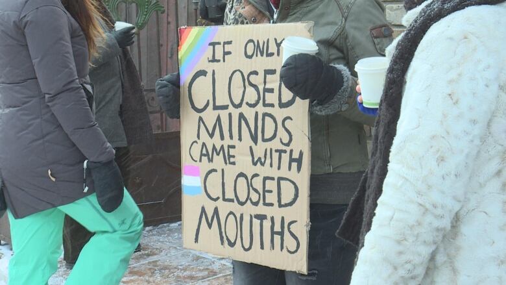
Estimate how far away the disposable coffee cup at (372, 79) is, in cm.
364.1
